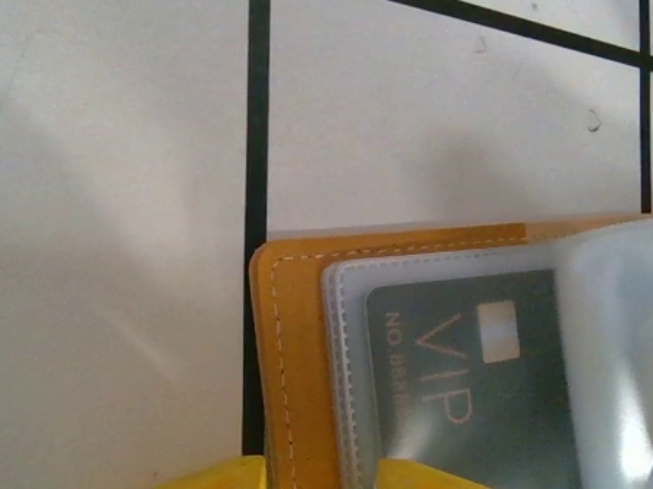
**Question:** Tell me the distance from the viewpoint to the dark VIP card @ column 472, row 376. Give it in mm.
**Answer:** The camera is 102mm from the dark VIP card @ column 472, row 376.

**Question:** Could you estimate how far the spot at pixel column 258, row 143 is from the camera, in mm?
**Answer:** Estimated at 97mm.

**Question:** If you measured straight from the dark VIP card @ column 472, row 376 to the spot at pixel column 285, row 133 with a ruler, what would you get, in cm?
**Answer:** I get 5.4cm.

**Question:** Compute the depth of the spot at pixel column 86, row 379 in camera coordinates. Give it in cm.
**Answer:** I'd estimate 8.2cm.

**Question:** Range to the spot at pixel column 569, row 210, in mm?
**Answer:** 129mm or so.

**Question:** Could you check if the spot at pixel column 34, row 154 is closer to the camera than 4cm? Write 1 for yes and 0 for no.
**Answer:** 0

